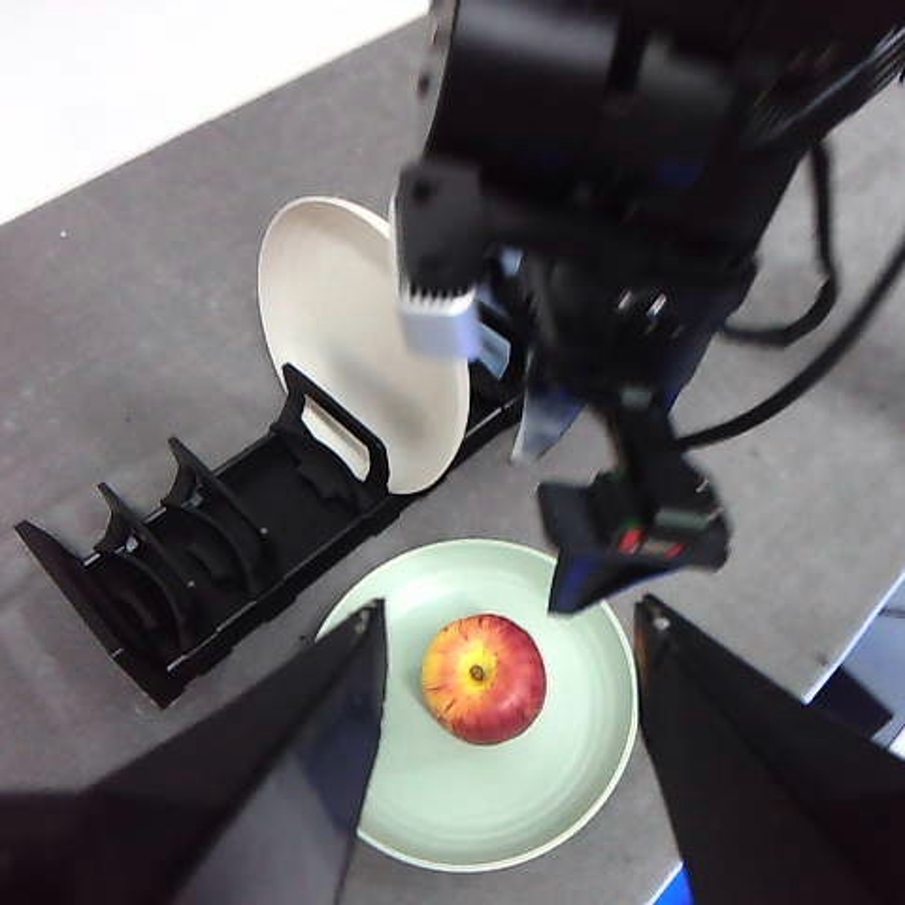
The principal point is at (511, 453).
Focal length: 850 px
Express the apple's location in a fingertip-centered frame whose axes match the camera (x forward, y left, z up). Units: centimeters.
[33.2, 1.5, -9.0]
